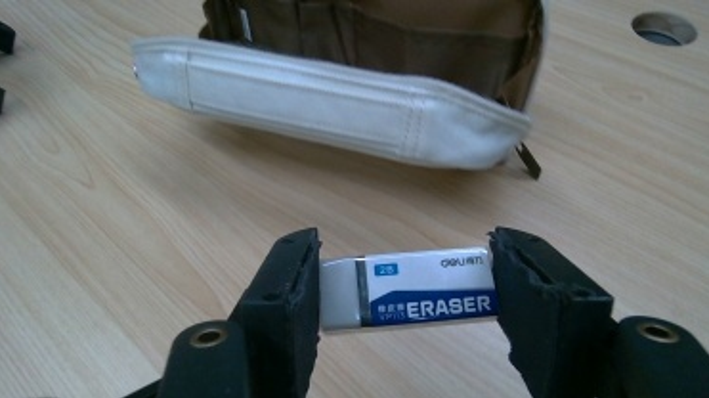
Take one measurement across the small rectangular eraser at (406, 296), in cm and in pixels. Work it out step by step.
Real size ≈ 1.6 cm
Opposite edges: (404, 254), (409, 326)
Size in the image = √((409 − 404)² + (326 − 254)²) = 72 px
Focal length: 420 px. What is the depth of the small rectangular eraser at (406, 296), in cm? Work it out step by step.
Depth = focal length × real size ÷ size in the image = 420 × 1.6 ÷ 72 = 9.3 cm
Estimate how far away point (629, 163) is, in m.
0.265
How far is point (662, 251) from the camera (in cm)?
22.9
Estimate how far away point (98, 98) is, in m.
0.318
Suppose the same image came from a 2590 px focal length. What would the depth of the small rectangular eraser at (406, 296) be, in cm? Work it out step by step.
Depth = focal length × real size ÷ size in the image = 2590 × 1.6 ÷ 72 = 57.6 cm
